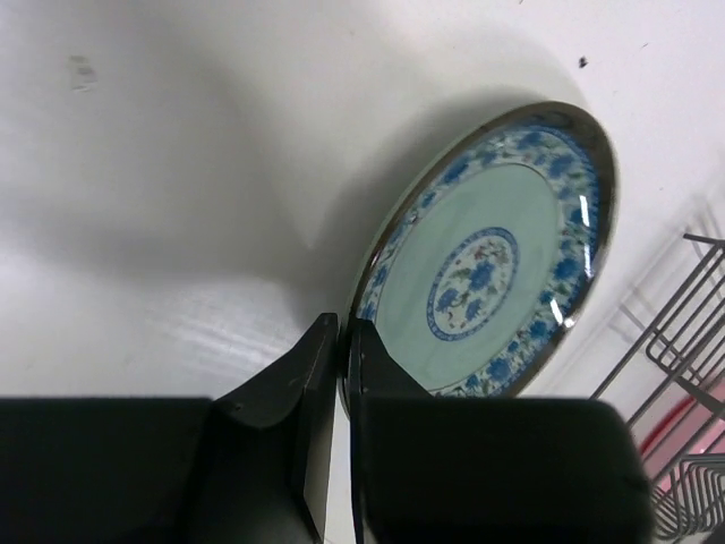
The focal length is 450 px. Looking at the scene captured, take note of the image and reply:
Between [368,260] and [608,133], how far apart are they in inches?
5.09

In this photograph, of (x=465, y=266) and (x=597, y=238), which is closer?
(x=465, y=266)

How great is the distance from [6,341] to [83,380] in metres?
0.02

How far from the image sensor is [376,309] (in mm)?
170

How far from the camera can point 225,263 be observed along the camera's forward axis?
0.453 ft

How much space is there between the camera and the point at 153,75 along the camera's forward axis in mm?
105

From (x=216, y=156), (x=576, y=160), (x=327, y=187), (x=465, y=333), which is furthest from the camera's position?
(x=465, y=333)

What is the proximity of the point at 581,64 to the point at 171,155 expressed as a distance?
0.500 feet

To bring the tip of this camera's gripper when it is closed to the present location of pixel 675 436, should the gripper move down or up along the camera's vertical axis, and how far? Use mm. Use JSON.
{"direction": "down", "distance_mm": 152}

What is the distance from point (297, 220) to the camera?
0.14 meters

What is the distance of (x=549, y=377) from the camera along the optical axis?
28.1 cm

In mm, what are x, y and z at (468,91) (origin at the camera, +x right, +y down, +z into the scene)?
(36, -62, 149)

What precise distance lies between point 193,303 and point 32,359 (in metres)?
0.04

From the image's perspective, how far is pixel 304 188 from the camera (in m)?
0.14

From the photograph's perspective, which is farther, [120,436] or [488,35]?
[488,35]

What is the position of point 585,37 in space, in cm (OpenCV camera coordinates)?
(8.1, -8.7, 16.1)

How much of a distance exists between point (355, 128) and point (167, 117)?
0.05 meters

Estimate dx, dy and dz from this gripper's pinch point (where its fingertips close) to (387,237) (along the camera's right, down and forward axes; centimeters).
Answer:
(1.5, -3.0, 0.2)

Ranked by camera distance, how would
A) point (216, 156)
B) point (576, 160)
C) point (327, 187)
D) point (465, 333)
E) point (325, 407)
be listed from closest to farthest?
point (325, 407) → point (216, 156) → point (327, 187) → point (576, 160) → point (465, 333)

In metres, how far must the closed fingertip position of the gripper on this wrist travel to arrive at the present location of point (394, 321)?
0.04

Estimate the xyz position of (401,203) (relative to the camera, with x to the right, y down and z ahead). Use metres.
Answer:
(0.013, -0.024, 0.149)

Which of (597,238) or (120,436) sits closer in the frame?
(120,436)

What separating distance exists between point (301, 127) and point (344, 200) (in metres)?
0.03

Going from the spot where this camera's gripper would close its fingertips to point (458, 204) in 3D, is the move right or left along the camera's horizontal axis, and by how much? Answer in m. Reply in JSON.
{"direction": "right", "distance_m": 0.042}

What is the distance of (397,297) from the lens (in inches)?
6.90

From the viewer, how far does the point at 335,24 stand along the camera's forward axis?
11.9 cm

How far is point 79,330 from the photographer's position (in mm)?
127
